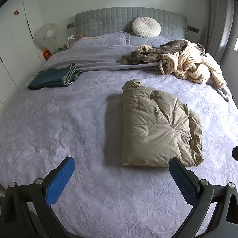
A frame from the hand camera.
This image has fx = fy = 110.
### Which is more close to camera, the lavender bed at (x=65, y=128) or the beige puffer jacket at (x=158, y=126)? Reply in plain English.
Pretty sure it's the beige puffer jacket.

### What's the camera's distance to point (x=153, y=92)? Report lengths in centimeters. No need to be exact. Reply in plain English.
Roughly 42 centimeters.

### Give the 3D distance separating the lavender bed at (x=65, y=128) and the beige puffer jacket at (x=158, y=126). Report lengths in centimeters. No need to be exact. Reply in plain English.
39 centimeters or so.

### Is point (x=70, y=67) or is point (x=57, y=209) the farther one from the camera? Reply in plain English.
Point (x=70, y=67), I'd say.

